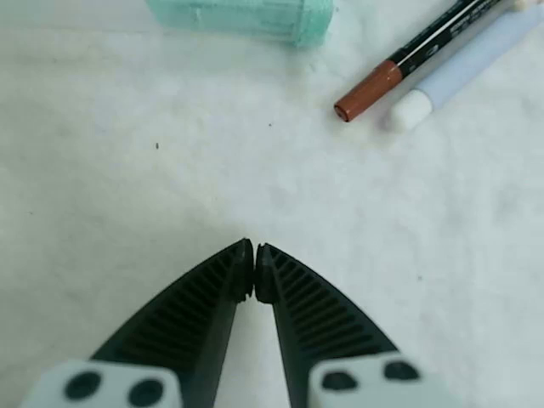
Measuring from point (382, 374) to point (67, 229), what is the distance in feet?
0.48

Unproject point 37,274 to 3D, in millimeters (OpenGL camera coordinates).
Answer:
(-103, -30, -163)

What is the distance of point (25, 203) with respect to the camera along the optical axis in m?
0.17

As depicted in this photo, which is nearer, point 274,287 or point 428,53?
point 274,287

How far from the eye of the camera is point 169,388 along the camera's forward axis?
72 millimetres

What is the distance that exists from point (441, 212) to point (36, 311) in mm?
181

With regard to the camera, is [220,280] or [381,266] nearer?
[220,280]

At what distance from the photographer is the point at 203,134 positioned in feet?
0.57

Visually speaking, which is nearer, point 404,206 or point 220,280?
point 220,280

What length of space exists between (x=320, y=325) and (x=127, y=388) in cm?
4.6

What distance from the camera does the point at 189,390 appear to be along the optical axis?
0.08m

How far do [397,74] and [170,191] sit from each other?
113mm

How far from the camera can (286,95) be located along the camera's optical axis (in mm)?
179

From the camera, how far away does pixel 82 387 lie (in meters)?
0.07

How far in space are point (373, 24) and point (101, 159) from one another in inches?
5.59

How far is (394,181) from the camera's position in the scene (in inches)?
6.98

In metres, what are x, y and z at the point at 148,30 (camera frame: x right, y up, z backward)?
(-0.062, 0.082, -0.180)

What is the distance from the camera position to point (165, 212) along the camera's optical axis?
6.65 inches

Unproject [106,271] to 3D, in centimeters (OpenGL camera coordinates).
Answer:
(-7.4, -2.9, -16.4)

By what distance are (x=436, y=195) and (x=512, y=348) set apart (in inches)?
2.91

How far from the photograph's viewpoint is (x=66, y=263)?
164 millimetres
